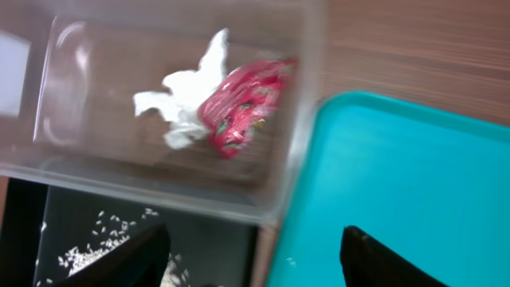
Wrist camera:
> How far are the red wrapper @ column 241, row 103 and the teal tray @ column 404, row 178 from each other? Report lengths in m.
0.199 m
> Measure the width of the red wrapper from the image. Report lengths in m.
0.051 m
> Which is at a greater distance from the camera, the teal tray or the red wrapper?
the teal tray
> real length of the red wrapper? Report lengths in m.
0.105 m
